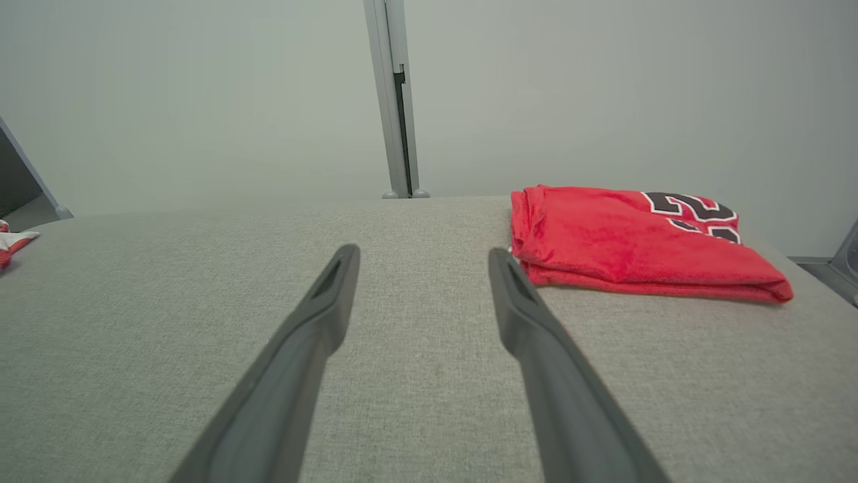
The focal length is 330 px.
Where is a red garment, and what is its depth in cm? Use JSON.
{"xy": [633, 242], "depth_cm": 27.1}
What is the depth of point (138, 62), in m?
0.641
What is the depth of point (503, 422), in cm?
18.1
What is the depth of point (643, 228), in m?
0.278
